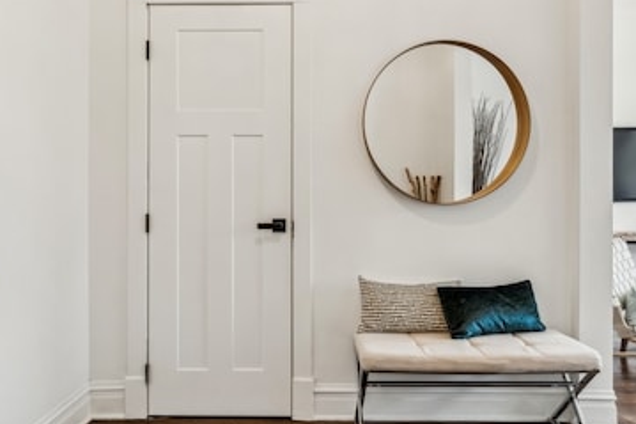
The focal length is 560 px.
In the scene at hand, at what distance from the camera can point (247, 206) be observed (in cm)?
280

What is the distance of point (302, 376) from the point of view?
110 inches

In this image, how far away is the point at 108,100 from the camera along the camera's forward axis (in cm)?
279

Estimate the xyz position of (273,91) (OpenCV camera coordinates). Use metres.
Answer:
(-0.22, -0.60, 2.77)

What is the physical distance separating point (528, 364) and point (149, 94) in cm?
212

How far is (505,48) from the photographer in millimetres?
2782

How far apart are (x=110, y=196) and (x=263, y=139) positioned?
0.80 metres

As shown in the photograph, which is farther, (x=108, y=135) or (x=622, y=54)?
(x=622, y=54)

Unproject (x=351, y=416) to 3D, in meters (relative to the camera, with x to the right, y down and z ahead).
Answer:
(0.16, 1.00, 2.79)

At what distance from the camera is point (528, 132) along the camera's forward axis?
276cm

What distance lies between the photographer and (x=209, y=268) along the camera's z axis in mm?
2801

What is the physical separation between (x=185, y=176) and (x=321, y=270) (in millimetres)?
820

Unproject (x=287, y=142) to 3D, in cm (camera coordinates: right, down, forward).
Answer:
(-15, -34, 278)

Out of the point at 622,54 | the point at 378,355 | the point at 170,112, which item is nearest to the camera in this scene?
the point at 378,355

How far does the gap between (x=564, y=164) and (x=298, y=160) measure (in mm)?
1323

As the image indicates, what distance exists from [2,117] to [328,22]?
1.52m

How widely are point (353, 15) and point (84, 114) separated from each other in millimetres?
1401

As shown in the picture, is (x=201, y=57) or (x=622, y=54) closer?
(x=201, y=57)

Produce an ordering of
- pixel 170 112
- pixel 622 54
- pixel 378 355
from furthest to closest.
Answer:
pixel 622 54 → pixel 170 112 → pixel 378 355

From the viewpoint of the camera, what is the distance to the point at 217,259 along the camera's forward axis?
280 centimetres

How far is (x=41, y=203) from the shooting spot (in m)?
2.31

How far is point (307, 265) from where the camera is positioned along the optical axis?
2793 mm

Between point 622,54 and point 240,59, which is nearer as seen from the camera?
point 240,59
